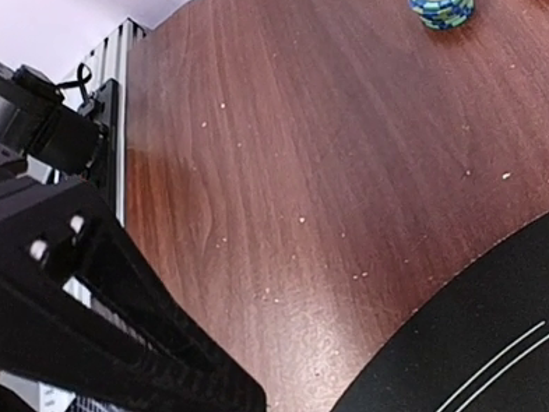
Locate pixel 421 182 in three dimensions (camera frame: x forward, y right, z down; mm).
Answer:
(259, 82, -14)

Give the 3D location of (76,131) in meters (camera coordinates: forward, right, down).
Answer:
(0.431, -0.192, -0.074)

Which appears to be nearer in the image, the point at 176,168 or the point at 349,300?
the point at 349,300

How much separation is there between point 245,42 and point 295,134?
130 mm

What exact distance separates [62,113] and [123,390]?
396mm

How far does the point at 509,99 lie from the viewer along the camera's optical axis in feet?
0.801

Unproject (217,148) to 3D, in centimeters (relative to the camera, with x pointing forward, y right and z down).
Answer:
(36.8, -4.4, -4.5)

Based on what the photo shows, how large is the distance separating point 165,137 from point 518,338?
0.329 meters

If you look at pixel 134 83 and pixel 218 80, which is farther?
pixel 134 83

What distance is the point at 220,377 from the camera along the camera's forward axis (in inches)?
4.11

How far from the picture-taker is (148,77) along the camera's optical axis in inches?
18.89

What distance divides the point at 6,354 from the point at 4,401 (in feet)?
0.295

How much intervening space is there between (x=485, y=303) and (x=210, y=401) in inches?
6.42

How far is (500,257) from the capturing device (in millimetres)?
214

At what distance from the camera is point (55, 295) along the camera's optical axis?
0.258 feet

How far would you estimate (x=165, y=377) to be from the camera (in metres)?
0.090

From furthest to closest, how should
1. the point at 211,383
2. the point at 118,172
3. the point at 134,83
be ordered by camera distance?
the point at 134,83
the point at 118,172
the point at 211,383

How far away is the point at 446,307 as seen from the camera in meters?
0.220

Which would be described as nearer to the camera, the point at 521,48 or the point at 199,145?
the point at 521,48

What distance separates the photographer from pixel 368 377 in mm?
228

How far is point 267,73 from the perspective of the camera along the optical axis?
370 mm

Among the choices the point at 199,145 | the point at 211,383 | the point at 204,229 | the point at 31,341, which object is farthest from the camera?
the point at 199,145

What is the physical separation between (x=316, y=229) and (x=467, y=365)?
0.401ft
